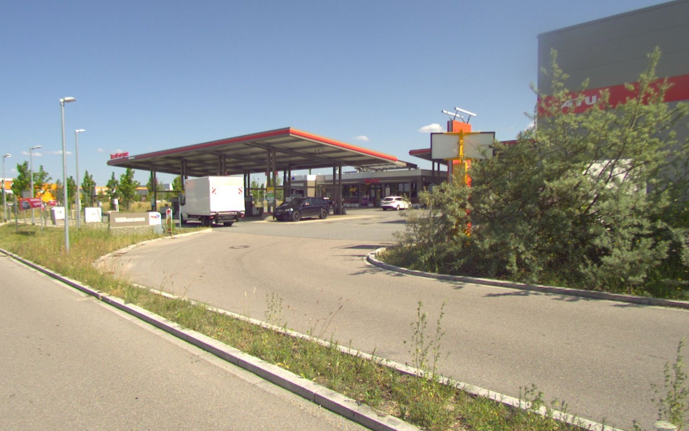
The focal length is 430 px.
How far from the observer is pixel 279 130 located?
2925 cm

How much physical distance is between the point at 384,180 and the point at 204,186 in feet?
103

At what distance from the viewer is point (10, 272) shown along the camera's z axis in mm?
11639

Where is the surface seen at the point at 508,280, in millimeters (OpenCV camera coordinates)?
(2961, 1141, 8132)

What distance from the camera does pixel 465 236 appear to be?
34.1 ft

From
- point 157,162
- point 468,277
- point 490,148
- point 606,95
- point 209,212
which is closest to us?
point 606,95

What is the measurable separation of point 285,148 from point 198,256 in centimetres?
2152

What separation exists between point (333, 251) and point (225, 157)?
90.3 ft

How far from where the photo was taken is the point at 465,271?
8.88 meters

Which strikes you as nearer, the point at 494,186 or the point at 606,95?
the point at 606,95

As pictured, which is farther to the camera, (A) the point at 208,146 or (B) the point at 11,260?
(A) the point at 208,146

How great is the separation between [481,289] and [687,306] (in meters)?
2.59

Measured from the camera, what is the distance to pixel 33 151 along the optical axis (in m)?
26.3

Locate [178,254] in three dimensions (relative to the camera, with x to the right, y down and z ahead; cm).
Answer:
(-608, 138, 1542)

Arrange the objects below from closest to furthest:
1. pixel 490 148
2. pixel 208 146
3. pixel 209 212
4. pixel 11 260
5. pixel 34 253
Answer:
pixel 490 148 → pixel 34 253 → pixel 11 260 → pixel 209 212 → pixel 208 146

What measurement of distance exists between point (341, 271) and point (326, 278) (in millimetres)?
1027

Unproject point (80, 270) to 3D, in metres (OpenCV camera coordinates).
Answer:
(-6.20, 1.25, 9.68)

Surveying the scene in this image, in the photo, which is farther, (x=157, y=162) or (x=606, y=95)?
(x=157, y=162)

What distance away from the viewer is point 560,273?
7881mm

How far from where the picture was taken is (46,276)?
1076 centimetres

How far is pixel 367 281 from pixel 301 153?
96.8 ft

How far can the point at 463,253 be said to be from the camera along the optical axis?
8.61m

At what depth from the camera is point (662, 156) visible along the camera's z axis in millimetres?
6637
